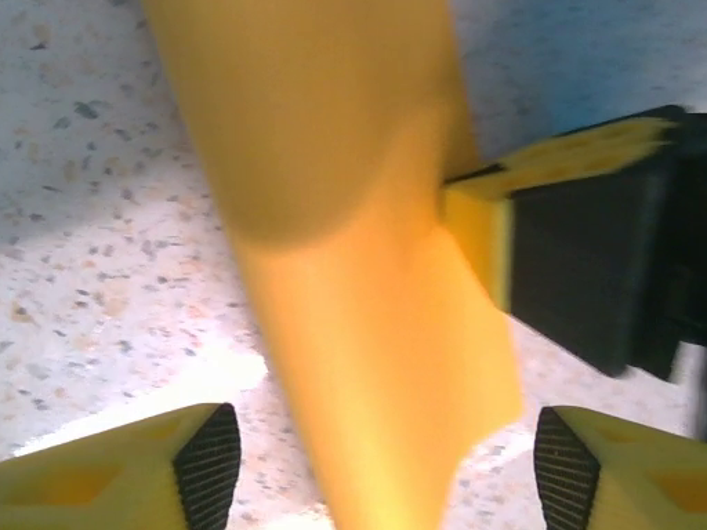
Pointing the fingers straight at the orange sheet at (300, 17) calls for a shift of 2.2cm left and 6.0cm up.
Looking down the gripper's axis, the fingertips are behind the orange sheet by 7.7cm.
